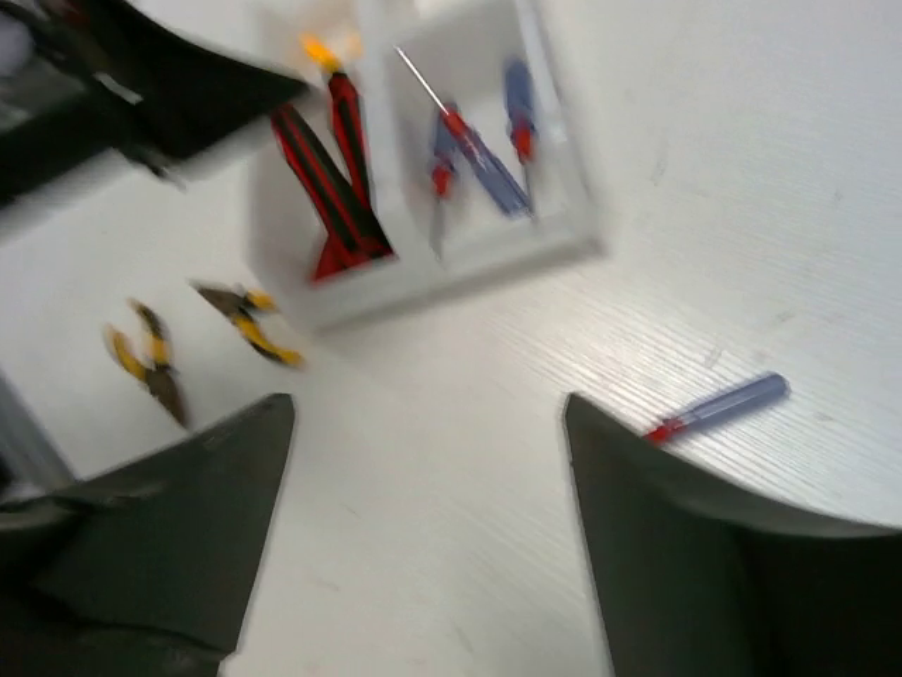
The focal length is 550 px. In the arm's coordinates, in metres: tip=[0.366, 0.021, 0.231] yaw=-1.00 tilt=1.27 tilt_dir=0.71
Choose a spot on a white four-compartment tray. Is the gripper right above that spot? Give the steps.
White four-compartment tray: at (461, 45)
Where the gripper would land: (585, 487)
Error right in the picture ≈ -0.053 m
Error up in the picture ≈ 0.311 m
Picture right, in the arm's axes = (cos(yaw), sin(yaw)) = (cos(-1.00), sin(-1.00)) = (0.540, -0.841)
Picture up, in the arm's axes = (-sin(yaw), cos(yaw)) = (0.841, 0.540)
Move = error right × picture right + error up × picture up = -0.053 × (0.540, -0.841) + 0.311 × (0.841, 0.540) = (0.233, 0.213) m
Target = tip + move = (0.366, 0.021) + (0.233, 0.213) = (0.599, 0.234) m
Length of the move = √(0.233² + 0.213²) = 0.316 m
Lined up (within 0.02 m)? 0.316 ≥ 0.02, so no
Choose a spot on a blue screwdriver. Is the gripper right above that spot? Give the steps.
Blue screwdriver: at (489, 169)
Where the gripper would land: (585, 487)
Error right in the picture ≈ -0.050 m
Error up in the picture ≈ 0.232 m
Picture right, in the arm's axes = (cos(yaw), sin(yaw)) = (cos(-1.00), sin(-1.00)) = (0.540, -0.841)
Picture up, in the arm's axes = (-sin(yaw), cos(yaw)) = (0.841, 0.540)
Move = error right × picture right + error up × picture up = -0.050 × (0.540, -0.841) + 0.232 × (0.841, 0.540) = (0.168, 0.167) m
Target = tip + move = (0.366, 0.021) + (0.168, 0.167) = (0.534, 0.188) m
Length of the move = √(0.168² + 0.167²) = 0.237 m
Lined up (within 0.02 m)? 0.237 ≥ 0.02, so no
